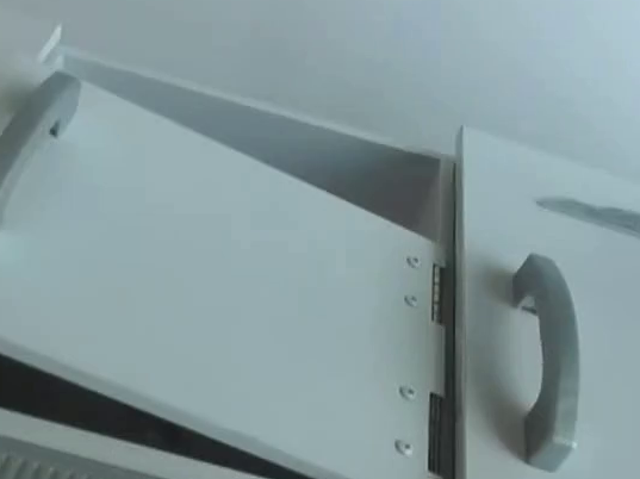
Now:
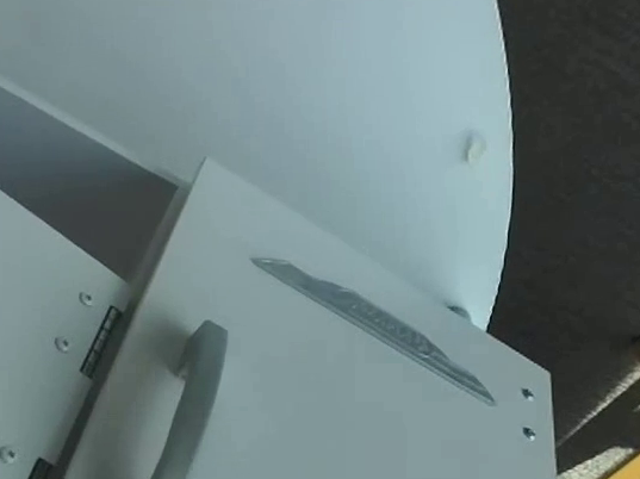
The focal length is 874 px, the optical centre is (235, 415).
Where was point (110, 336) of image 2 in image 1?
[443, 288]
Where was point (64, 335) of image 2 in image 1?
[410, 293]
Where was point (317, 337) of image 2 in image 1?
[618, 255]
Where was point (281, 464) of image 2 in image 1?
[630, 366]
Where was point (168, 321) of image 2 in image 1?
[490, 265]
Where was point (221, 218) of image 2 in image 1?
[497, 172]
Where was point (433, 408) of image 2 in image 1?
out of view
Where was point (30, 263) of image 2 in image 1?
[363, 241]
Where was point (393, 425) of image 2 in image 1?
out of view
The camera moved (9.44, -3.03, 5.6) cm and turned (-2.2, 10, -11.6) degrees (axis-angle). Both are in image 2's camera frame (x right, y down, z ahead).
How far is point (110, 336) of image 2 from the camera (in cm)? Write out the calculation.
Same point in image 1: (443, 288)
Lens distortion: small
Without the rotation = (443, 288) rotated by (2.2, -10, 11.6) degrees = (312, 286)
Shift in x = 312 − 110 = 202 px
Pixels from centre = 312 − 235 = 77 px
Depth = (focal length × move right − pixels from centre × move ahead) / shift = (874 × 9.44 − 77 × 5.6) / 202 = (8250.56 − 431.2) / 202 = 7819.36 / 202 = 38.7 cm
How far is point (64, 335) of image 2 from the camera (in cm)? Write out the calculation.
Same point in image 1: (410, 293)
Lens distortion: small
Without the rotation = (410, 293) rotated by (2.2, -10, 11.6) degrees = (281, 284)
Shift in x = 281 − 64 = 217 px
Pixels from centre = 281 − 235 = 46 px
Depth = (focal length × move right − pixels from centre × move ahead) / shift = (874 × 9.44 − 46 × 5.6) / 217 = (8250.56 − 257.6) / 217 = 7992.96 / 217 = 36.8 cm
